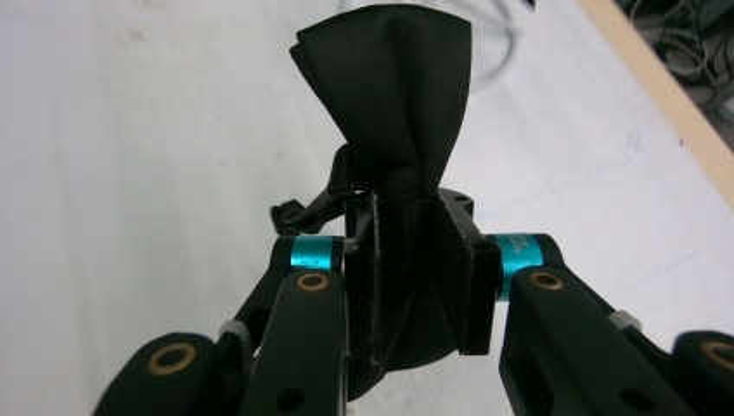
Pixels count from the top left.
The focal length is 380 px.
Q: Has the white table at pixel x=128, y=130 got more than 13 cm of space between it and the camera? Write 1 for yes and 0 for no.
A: 1
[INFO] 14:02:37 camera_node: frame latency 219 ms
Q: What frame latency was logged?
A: 219 ms
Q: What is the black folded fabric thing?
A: It looks like a black bow tie.
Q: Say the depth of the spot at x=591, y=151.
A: Maybe 25.8 cm.
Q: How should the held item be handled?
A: Grip it gently at the middle so the fabric doesn't crease or tear.
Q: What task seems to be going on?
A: Gripping a fabric accessory
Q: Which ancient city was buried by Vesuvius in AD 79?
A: Pompeii
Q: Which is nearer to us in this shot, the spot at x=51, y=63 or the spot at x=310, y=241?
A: The spot at x=310, y=241 is nearer.
